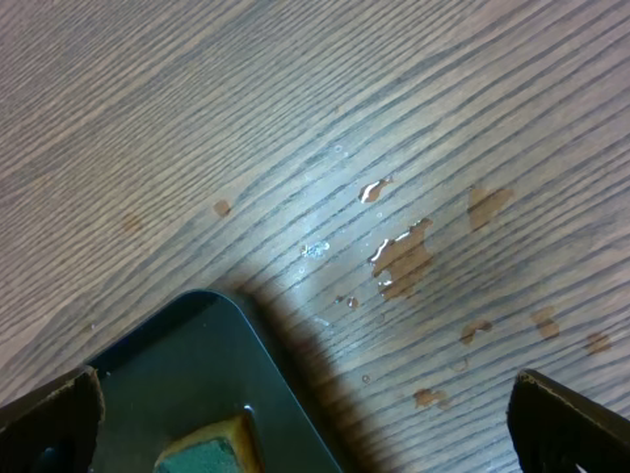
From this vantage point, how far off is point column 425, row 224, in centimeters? 23.0 cm
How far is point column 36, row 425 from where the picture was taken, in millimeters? 71 mm
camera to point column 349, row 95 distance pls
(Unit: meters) 0.235 m
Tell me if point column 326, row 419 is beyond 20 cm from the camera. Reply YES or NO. YES
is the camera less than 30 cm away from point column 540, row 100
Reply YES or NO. YES
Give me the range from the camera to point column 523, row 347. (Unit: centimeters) 22.3 cm
